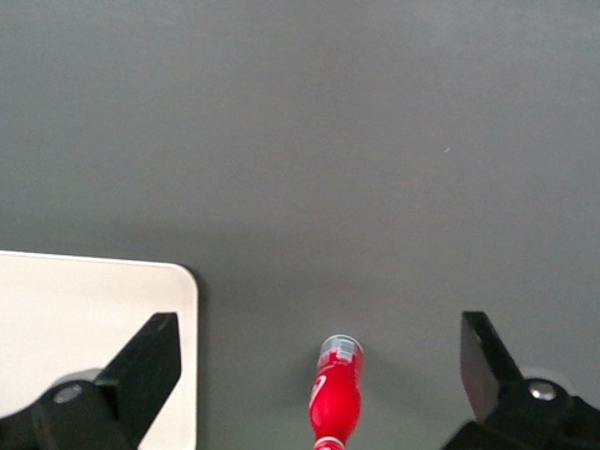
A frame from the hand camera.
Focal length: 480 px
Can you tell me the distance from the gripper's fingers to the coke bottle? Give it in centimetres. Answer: About 36.1 cm.
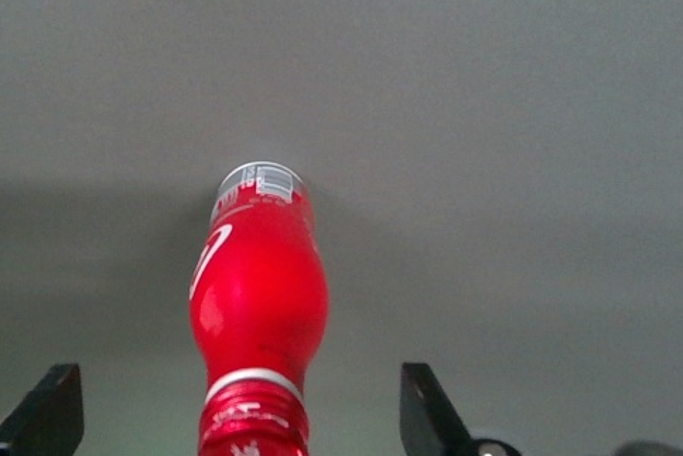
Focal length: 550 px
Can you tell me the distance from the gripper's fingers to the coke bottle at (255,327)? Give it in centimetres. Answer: About 1.4 cm.
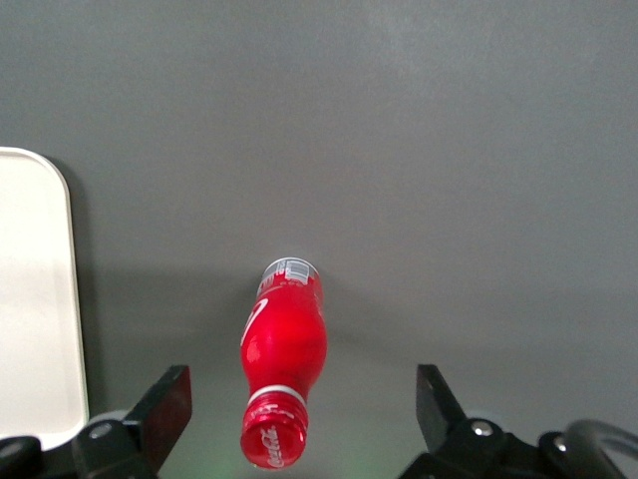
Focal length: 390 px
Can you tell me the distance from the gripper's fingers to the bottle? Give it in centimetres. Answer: About 3.3 cm.
